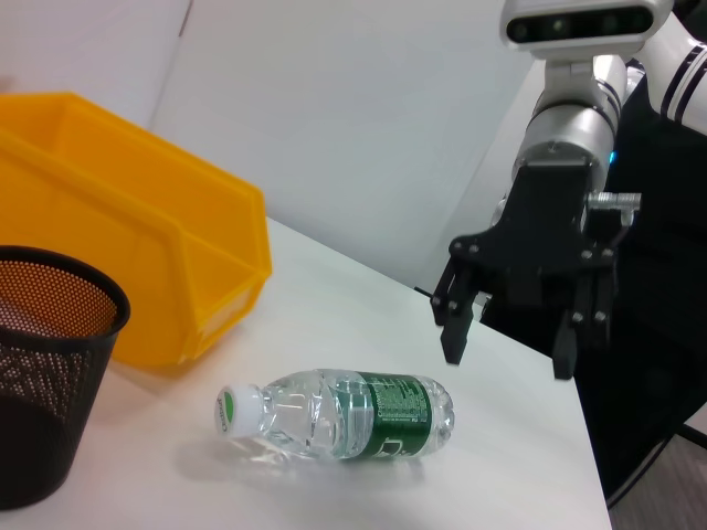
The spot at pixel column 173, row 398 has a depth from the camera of four hundred fifty-four millimetres.
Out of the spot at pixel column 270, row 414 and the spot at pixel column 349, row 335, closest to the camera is the spot at pixel column 270, row 414.
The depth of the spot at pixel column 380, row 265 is eight hundred seventy-nine millimetres.
